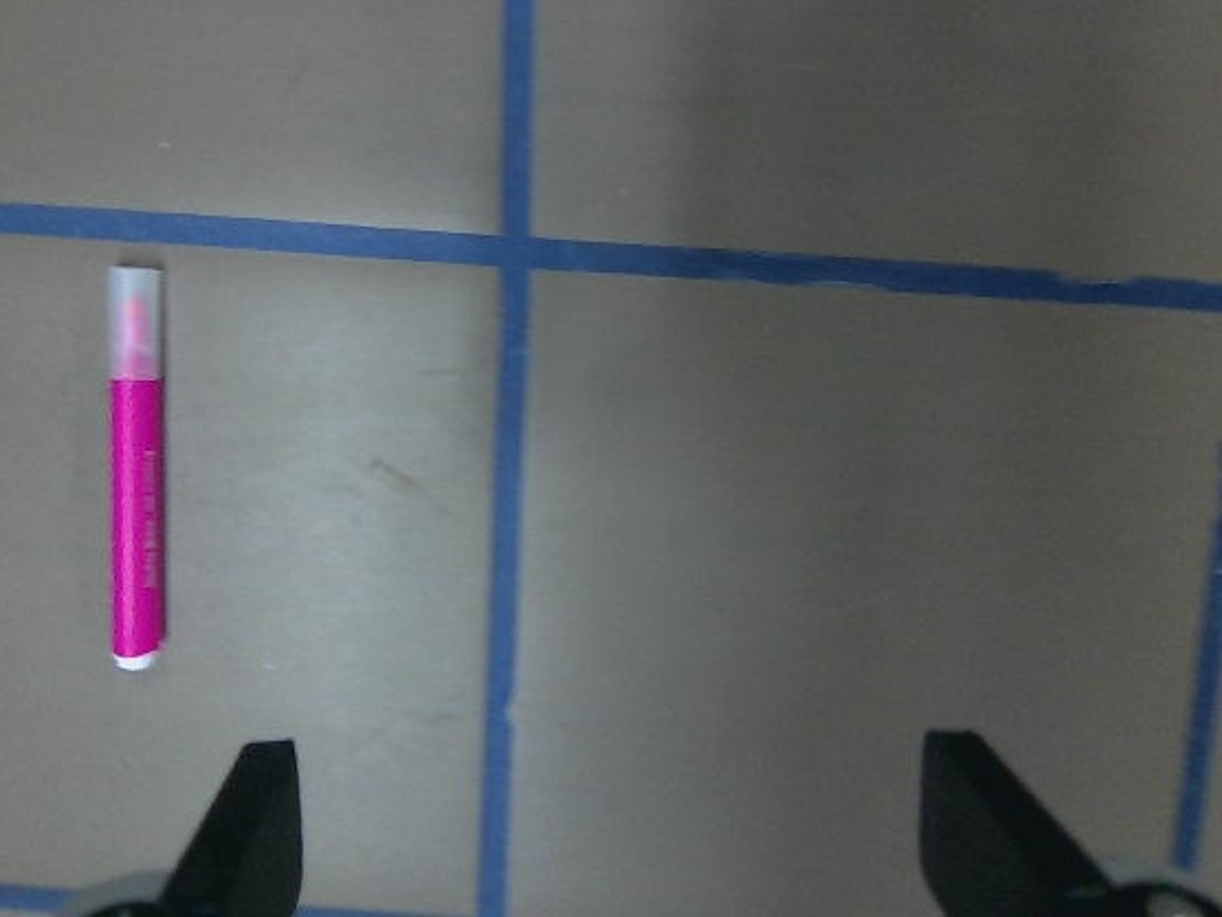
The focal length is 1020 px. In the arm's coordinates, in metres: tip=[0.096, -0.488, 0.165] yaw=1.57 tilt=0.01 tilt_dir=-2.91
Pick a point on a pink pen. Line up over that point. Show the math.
Pink pen: pixel (135, 289)
Where the gripper would land: (567, 509)
Gap right in the picture ≈ -0.140 m
Gap up in the picture ≈ 0.077 m
Picture right, in the arm's axes = (cos(yaw), sin(yaw)) = (cos(1.57), sin(1.57)) = (0.001, 1.000)
Picture up, in the arm's axes = (-sin(yaw), cos(yaw)) = (-1.000, 0.001)
Move = gap right × picture right + gap up × picture up = -0.140 × (0.001, 1.000) + 0.077 × (-1.000, 0.001) = (-0.077, -0.140) m
Goal = tip + move = (0.096, -0.488) + (-0.077, -0.140) = (0.019, -0.628) m
Length of the move = √((-0.077)² + (-0.140)²) = 0.160 m
Lined up before moving (within 0.02 m)? 0.160 ≥ 0.02, so no
